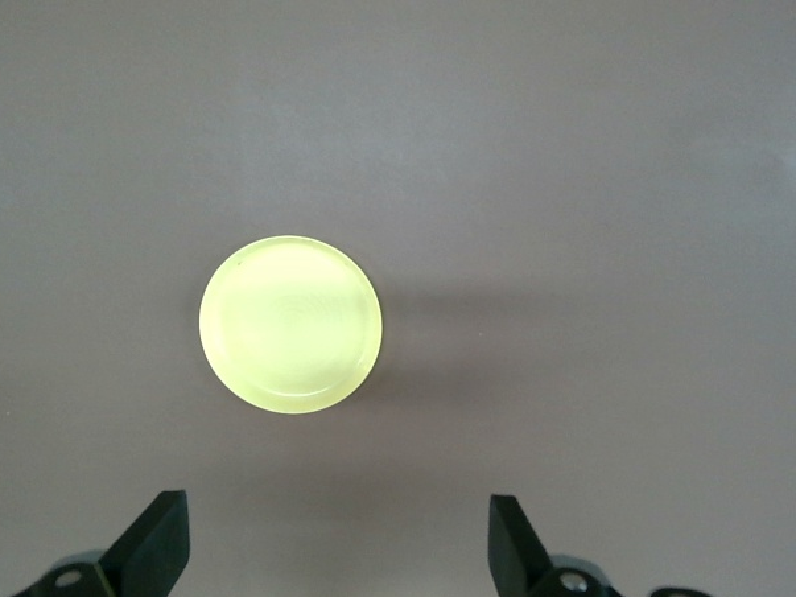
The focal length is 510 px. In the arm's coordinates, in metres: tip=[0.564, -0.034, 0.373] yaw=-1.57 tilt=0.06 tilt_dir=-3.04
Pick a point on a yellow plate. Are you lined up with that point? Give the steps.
Yellow plate: pixel (289, 307)
Where the gripper would land: (360, 312)
Error right in the picture ~ -0.073 m
Error up in the picture ~ 0.006 m
Picture right, in the arm's axes = (cos(yaw), sin(yaw)) = (cos(-1.57), sin(-1.57)) = (0.001, -1.000)
Picture up, in the arm's axes = (-sin(yaw), cos(yaw)) = (1.000, 0.001)
Move = error right * picture right + error up * picture up = -0.073 * (0.001, -1.000) + 0.006 * (1.000, 0.001) = (0.006, 0.073) m
New position = tip + move = (0.564, -0.034) + (0.006, 0.073) = (0.570, 0.039) m
Length of the move = sqrt(0.006**2 + 0.073**2) = 0.073 m
Lined up (within 0.02 m)? 0.073 >= 0.02, so no
